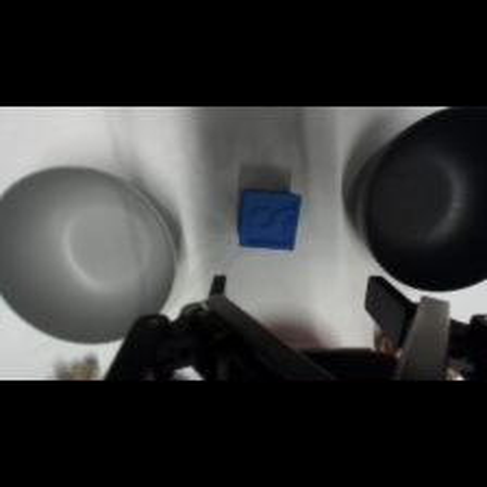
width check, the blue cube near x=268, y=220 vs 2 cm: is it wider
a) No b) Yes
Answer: b) Yes
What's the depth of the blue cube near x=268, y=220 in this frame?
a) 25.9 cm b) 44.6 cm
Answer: a) 25.9 cm
